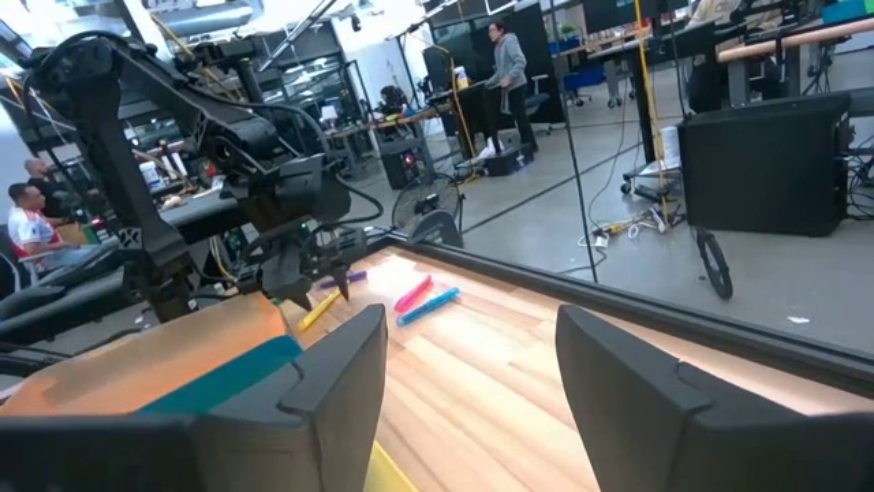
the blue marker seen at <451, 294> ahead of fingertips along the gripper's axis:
0.400 metres
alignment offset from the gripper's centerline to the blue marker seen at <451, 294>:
right by 0.012 metres / down by 0.192 metres
